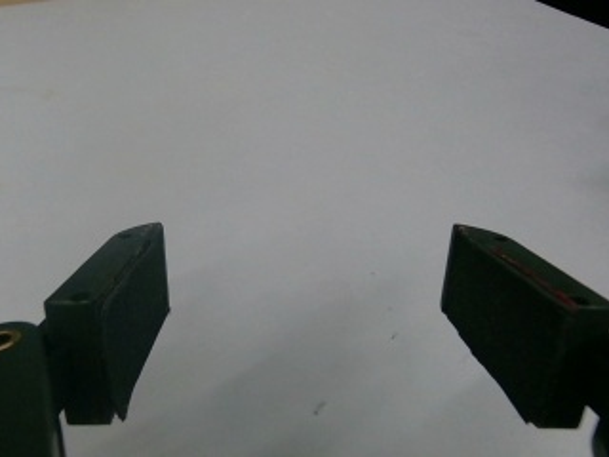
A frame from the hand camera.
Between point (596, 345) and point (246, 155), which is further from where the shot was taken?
point (246, 155)
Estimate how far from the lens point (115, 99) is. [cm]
20.8 cm
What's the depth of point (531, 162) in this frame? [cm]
22.2 cm
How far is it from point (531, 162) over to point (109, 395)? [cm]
22.4 cm
